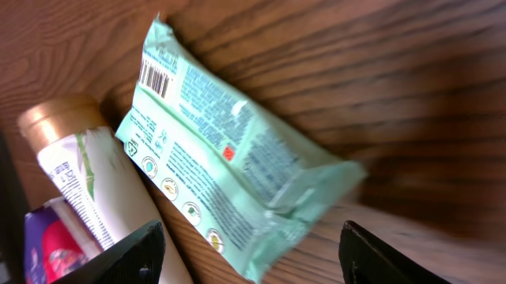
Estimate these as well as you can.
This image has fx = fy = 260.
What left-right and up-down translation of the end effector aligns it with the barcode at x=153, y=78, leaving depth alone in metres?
Left 0.050 metres, up 0.046 metres

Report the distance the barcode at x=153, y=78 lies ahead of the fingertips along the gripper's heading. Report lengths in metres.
Approximately 0.059 metres

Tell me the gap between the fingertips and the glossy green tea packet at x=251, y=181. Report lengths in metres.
Approximately 0.022 metres

